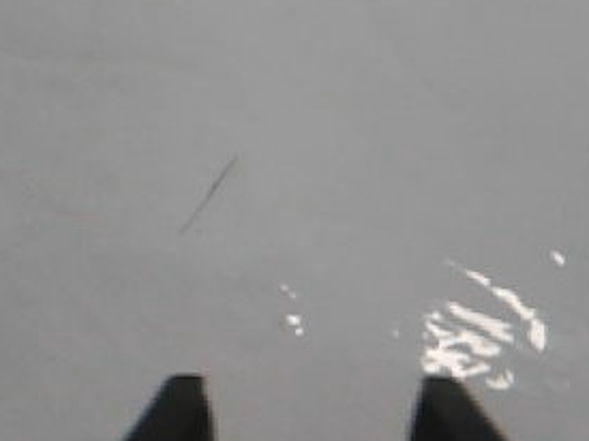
Prompt: camera to pixel (71, 138) distance pls
Roughly is fine.
Response: 19 cm.

Prompt: Give a pixel on a short thin dark stroke, and its distance along the optical axis in cm.
Response: (210, 193), 20 cm

Prompt: Determine the distance from pixel (13, 429) to pixel (251, 125). Roughly is fine.
Response: 7 cm.

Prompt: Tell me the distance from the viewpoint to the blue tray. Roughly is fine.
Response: No blue tray in view, so I can't say.

